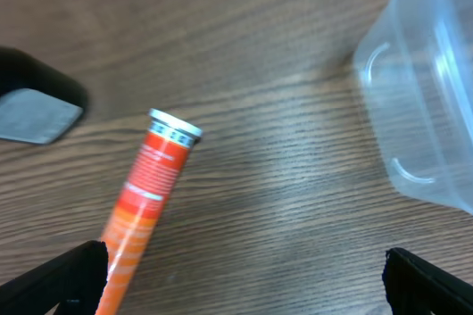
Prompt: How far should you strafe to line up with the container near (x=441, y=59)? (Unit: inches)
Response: 2.8 inches to the right

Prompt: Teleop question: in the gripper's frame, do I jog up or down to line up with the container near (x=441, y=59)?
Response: up

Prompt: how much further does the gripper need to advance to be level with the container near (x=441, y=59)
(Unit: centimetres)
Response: roughly 3.9 centimetres

